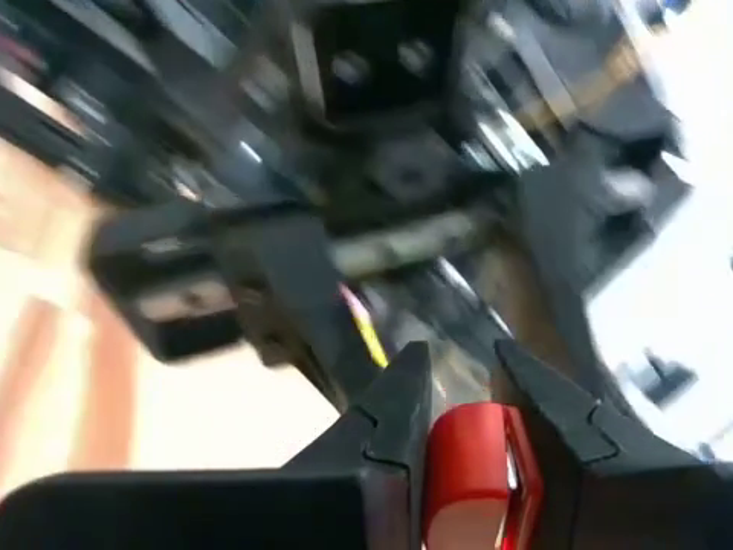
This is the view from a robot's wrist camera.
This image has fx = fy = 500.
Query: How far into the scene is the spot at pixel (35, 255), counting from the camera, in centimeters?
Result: 44 cm.
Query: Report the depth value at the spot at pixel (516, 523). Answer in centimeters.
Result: 8 cm.
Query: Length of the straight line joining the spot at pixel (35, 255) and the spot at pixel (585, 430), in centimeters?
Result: 48 cm.
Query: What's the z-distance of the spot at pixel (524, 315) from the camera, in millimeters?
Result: 142 mm.
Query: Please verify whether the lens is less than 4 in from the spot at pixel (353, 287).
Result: Nope.
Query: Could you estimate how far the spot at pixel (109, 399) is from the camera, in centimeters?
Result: 37 cm.
